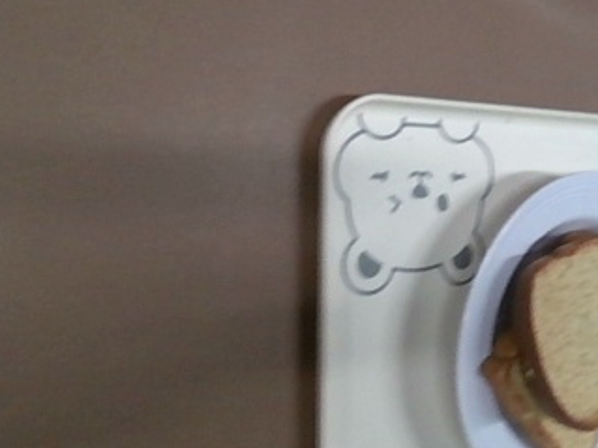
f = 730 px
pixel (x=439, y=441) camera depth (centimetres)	45
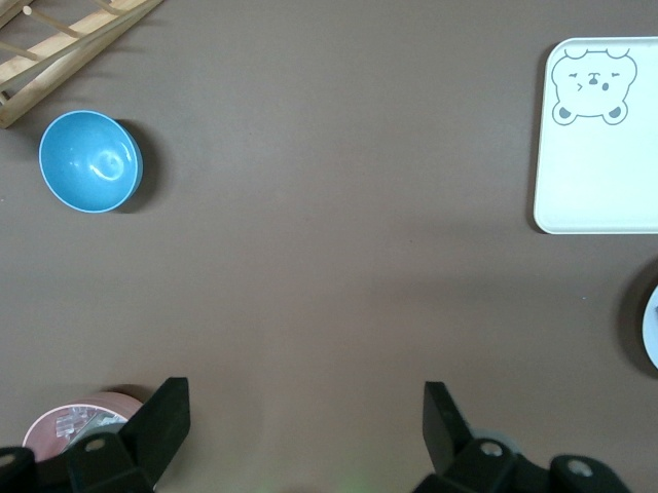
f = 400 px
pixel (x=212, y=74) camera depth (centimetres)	56
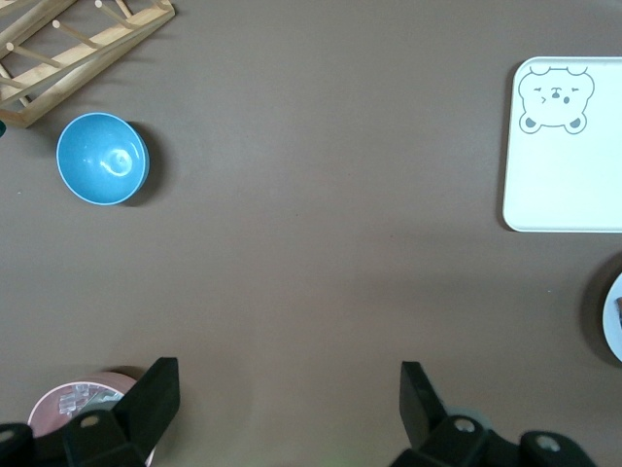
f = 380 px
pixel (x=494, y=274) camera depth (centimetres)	62
